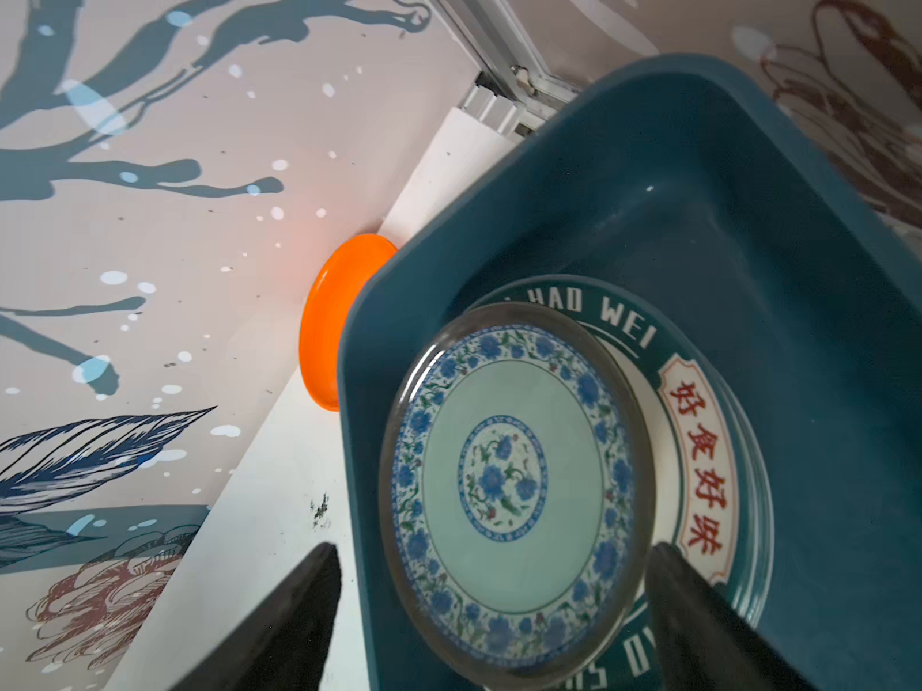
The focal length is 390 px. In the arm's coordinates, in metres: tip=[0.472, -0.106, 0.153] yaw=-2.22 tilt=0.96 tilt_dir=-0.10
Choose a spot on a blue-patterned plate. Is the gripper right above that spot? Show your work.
Blue-patterned plate: at (520, 493)
Going straight down, the gripper lands at: (601, 526)
Offset right in the picture ≈ -0.039 m
Offset up in the picture ≈ 0.010 m
Picture right, in the arm's axes = (cos(yaw), sin(yaw)) = (cos(-2.22), sin(-2.22)) = (-0.605, -0.797)
Picture up, in the arm's axes = (-sin(yaw), cos(yaw)) = (0.797, -0.605)
Move = offset right × picture right + offset up × picture up = -0.039 × (-0.605, -0.797) + 0.010 × (0.797, -0.605) = (0.032, 0.025) m
Target = tip + move = (0.472, -0.106) + (0.032, 0.025) = (0.504, -0.081) m
Length of the move = √(0.032² + 0.025²) = 0.041 m
Lined up (within 0.02 m)? 0.041 ≥ 0.02, so no
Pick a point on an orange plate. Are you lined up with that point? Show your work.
Orange plate: at (366, 250)
Going straight down, the gripper lands at: (601, 526)
Offset right in the picture ≈ -0.212 m
Offset up in the picture ≈ 0.197 m
Picture right, in the arm's axes = (cos(yaw), sin(yaw)) = (cos(-2.22), sin(-2.22)) = (-0.605, -0.797)
Picture up, in the arm's axes = (-sin(yaw), cos(yaw)) = (0.797, -0.605)
Move = offset right × picture right + offset up × picture up = -0.212 × (-0.605, -0.797) + 0.197 × (0.797, -0.605) = (0.285, 0.050) m
Target = tip + move = (0.472, -0.106) + (0.285, 0.050) = (0.757, -0.056) m
Length of the move = √(0.285² + 0.050²) = 0.289 m
Lined up (within 0.02 m)? 0.289 ≥ 0.02, so no
